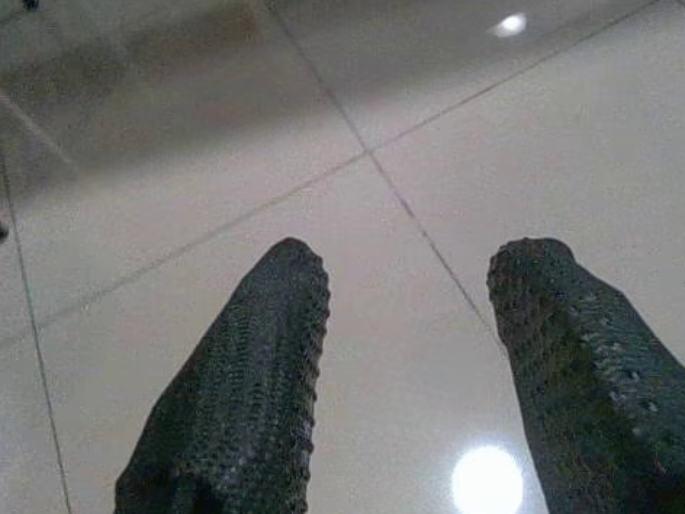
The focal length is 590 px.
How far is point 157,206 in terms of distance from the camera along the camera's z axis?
0.853 m

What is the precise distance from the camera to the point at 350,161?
0.827m

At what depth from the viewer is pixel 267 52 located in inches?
37.32

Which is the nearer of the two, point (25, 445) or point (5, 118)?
point (25, 445)

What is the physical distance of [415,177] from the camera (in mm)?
794

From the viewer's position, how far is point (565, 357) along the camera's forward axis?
7.0cm

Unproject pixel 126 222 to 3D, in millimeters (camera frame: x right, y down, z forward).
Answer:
(-308, -49, 851)

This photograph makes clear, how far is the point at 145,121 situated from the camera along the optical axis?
0.933m

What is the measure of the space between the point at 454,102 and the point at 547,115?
131 millimetres

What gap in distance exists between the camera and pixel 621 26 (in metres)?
0.827

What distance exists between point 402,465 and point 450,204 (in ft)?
1.080

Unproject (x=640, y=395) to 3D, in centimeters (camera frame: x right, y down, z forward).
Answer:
(3.1, 1.4, 6.0)

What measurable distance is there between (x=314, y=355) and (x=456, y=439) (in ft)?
1.949

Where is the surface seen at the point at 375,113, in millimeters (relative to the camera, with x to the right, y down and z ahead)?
(48, -210, 853)

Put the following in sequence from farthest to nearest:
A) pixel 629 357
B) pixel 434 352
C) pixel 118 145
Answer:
pixel 118 145, pixel 434 352, pixel 629 357

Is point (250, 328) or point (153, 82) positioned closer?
point (250, 328)

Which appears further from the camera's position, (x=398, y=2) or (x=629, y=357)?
(x=398, y=2)

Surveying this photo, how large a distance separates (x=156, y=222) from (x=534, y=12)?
2.131 feet

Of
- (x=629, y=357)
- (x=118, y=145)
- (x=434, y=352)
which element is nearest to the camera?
(x=629, y=357)

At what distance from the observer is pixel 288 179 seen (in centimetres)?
83.4

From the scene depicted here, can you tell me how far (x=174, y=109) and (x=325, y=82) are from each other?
0.245 m

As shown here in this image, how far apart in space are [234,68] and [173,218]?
0.922 feet

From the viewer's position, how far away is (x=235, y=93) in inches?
36.31
